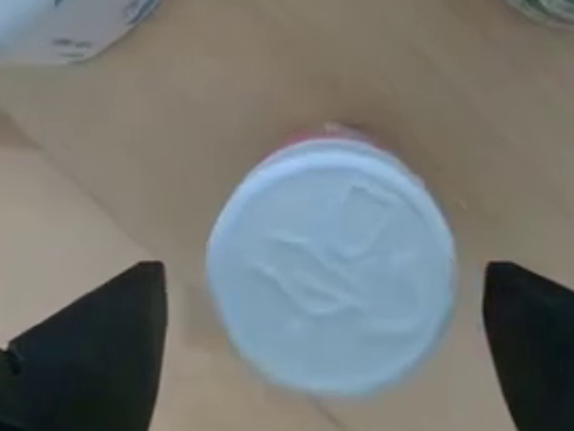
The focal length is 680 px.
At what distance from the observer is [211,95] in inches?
6.98

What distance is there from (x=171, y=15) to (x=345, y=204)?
0.311ft

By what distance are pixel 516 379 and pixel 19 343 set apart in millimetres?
66

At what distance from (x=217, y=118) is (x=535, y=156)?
8.1 cm

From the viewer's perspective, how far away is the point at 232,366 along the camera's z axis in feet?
0.79

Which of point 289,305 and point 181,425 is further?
point 181,425

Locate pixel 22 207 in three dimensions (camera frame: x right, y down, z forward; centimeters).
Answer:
(-9.2, -0.3, 23.5)

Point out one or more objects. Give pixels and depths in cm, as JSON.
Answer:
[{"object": "white-capped bottle", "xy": [331, 265], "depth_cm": 10.6}]

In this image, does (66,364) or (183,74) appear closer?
(66,364)

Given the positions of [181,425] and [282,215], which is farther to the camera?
[181,425]

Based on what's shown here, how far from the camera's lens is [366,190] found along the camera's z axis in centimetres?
10.3

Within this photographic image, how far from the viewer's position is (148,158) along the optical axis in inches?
7.16

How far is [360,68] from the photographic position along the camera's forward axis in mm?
173

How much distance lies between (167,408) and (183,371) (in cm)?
1.6

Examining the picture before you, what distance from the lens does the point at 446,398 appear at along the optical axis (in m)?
0.19

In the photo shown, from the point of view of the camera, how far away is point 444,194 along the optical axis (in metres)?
0.18

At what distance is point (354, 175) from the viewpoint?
10.3 cm

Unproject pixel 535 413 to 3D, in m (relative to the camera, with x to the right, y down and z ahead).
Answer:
(0.033, 0.026, 0.094)
